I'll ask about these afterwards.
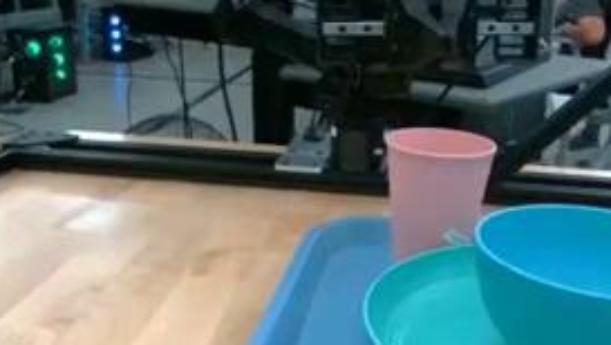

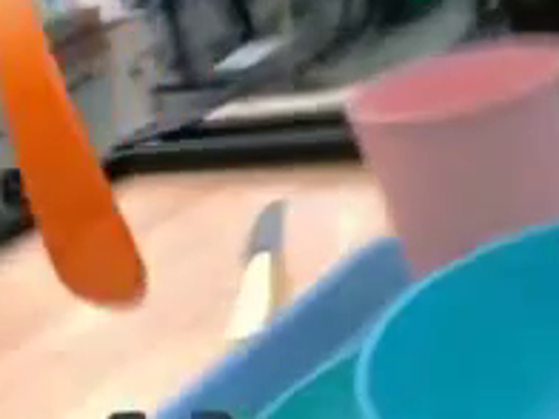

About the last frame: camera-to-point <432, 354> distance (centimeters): 25.6
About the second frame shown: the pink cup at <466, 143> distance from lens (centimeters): 34.8
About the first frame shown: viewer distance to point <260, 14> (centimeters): 65.4
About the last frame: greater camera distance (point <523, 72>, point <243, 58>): point <243, 58>
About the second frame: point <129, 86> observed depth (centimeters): 525.7
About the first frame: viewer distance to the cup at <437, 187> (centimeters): 51.4
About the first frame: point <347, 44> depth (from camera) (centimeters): 60.3
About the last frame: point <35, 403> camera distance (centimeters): 44.5
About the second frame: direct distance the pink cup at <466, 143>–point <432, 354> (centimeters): 11.3
